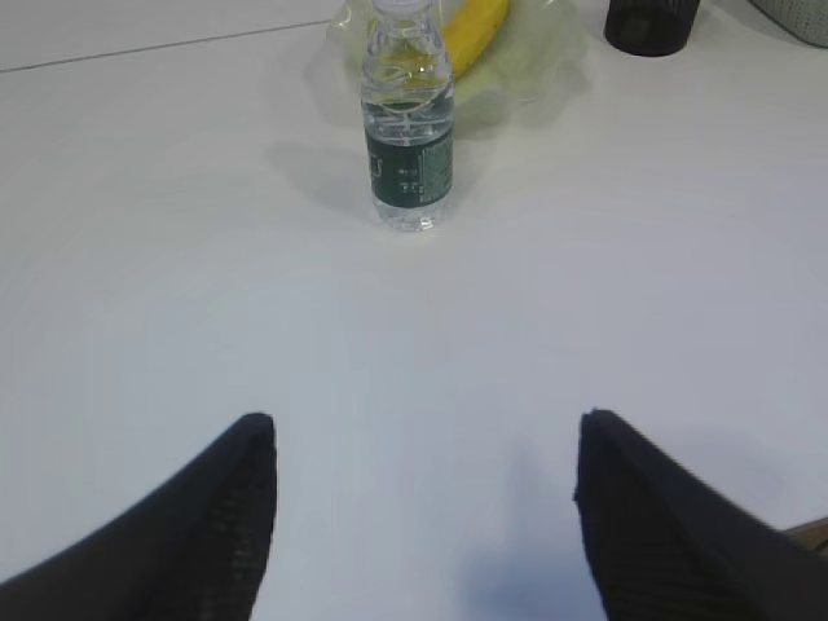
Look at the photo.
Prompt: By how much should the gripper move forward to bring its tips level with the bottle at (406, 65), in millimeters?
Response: around 290 mm

